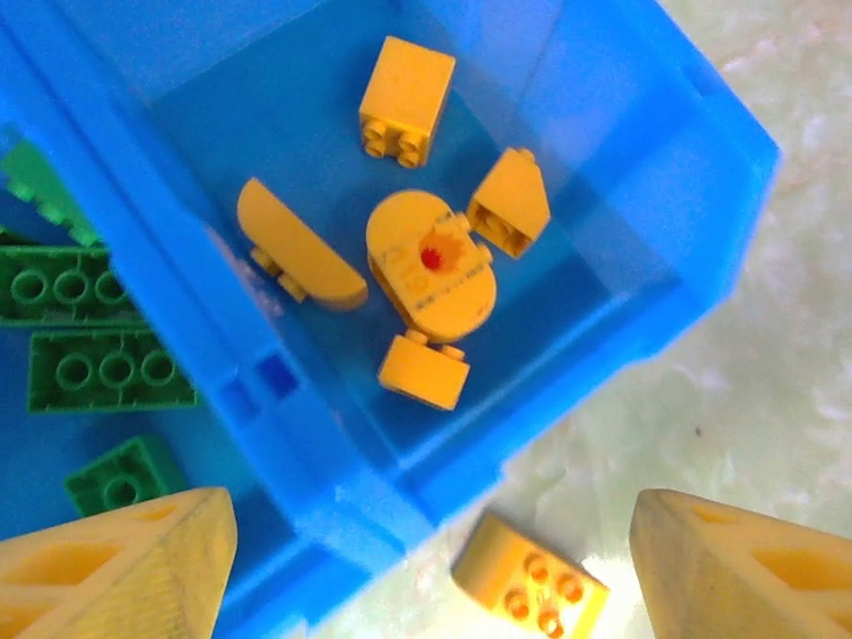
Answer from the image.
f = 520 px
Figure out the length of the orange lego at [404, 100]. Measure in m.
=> 0.047 m
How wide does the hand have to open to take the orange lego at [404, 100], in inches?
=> 1.3 in
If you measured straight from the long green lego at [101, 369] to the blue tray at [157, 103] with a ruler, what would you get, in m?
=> 0.127 m
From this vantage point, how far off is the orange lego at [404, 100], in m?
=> 0.222 m
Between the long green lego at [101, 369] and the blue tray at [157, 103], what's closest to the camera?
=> The long green lego
